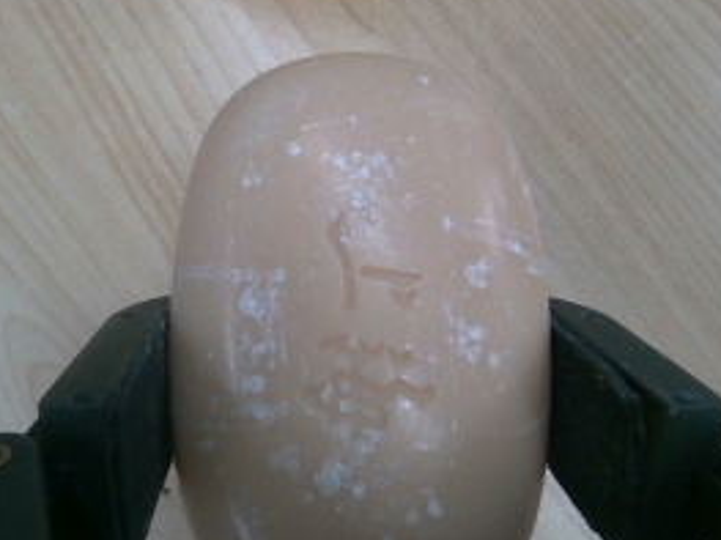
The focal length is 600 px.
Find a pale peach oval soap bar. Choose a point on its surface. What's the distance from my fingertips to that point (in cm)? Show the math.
Where the fingertips would meet: at (353, 344), depth: about 11.2 cm
Pale peach oval soap bar: at (360, 316), depth: about 7.6 cm
Forward = object depth - fingertip depth = 7.6 - 11.2 = -3.6 cm
Right of the fingertips: about -0.2 cm
Down from the fingertips: about -0.6 cm
Total distance = sqrt(forward^2 + right^2 + down^2) = sqrt((-3.6)^2 + (-0.2)^2 + (-0.6)^2) = 3.7 cm
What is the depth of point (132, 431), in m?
0.073
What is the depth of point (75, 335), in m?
0.160
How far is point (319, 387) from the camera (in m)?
0.076
